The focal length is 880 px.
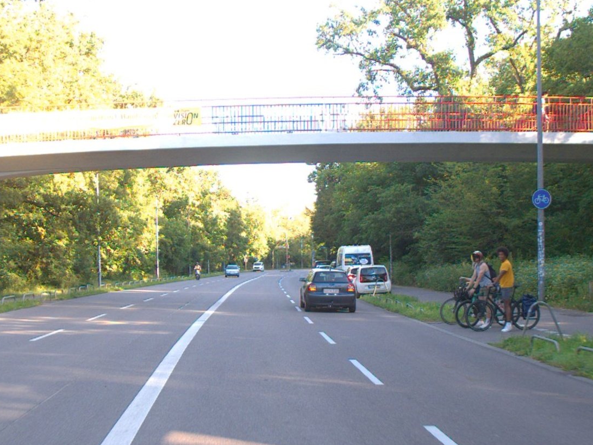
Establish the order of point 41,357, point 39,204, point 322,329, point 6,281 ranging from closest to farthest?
point 41,357 → point 322,329 → point 6,281 → point 39,204

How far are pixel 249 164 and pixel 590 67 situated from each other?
73.2 ft

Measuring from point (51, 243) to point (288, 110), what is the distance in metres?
26.9

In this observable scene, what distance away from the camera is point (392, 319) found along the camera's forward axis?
82.8 feet

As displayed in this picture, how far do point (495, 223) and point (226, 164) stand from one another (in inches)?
629

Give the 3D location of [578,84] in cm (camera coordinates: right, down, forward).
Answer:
(1428, -667, 4556)

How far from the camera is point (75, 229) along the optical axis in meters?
59.9

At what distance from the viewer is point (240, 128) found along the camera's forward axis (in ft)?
104

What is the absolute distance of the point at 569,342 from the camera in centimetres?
1607

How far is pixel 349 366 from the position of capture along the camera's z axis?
13314mm

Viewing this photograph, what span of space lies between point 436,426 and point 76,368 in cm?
600

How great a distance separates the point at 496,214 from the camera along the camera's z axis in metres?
43.9

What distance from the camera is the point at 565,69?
4774 cm

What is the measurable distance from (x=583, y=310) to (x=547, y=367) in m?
12.9

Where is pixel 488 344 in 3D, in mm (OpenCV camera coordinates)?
(3809, 2309, 17517)

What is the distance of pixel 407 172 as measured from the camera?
186 feet

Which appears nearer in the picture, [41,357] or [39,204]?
[41,357]

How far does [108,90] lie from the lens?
66999 mm

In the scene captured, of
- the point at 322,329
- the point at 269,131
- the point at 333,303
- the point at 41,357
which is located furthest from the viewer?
the point at 269,131

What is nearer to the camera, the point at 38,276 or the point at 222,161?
the point at 222,161

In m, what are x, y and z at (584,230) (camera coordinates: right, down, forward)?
(17.53, 0.47, 54.49)

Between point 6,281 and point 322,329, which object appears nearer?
point 322,329

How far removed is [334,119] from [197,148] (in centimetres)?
505
